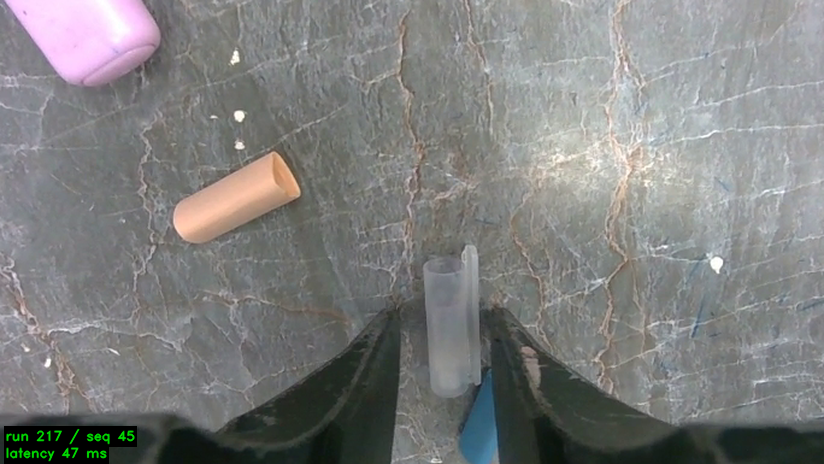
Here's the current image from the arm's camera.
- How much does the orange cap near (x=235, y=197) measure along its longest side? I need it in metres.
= 0.032
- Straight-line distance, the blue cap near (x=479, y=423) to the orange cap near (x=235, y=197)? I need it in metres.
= 0.095
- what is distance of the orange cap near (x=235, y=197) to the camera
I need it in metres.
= 0.128
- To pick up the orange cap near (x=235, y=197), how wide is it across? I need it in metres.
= 0.012
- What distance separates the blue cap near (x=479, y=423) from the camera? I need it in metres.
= 0.158
